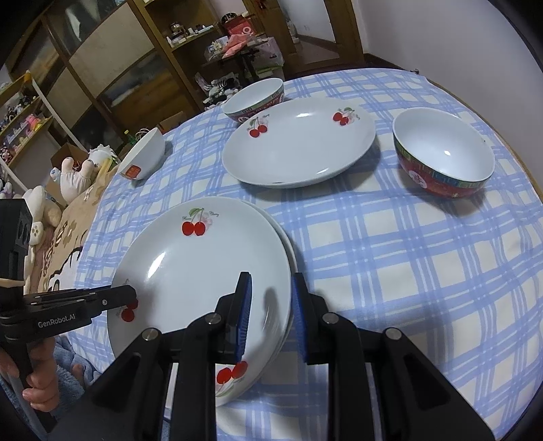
Pixel (105, 274) appears at a camera distance of twenty-seven centimetres.
The camera sees the top cherry plate at pixel (203, 271) at a depth of eighteen centimetres.
In camera coordinates, pixel (109, 229) has a depth of thirty-four centimetres.
In camera coordinates, pixel (255, 280) has a depth of sixteen centimetres.
